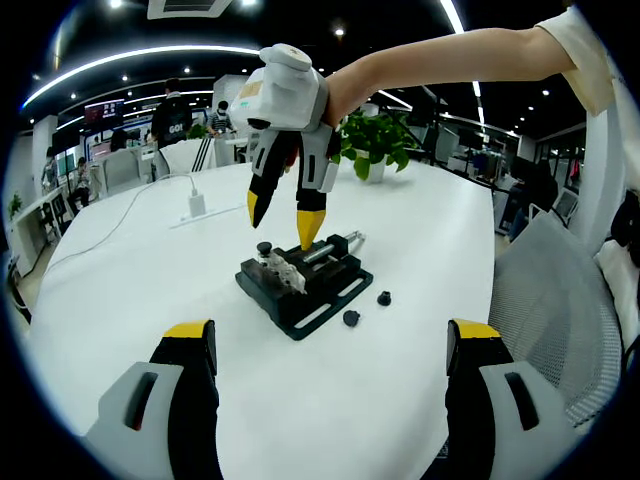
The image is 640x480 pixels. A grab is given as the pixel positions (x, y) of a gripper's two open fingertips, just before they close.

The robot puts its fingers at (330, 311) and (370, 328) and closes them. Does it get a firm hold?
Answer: Yes

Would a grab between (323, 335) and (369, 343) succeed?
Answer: No

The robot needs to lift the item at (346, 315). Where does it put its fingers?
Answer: [[333, 316], [367, 323]]

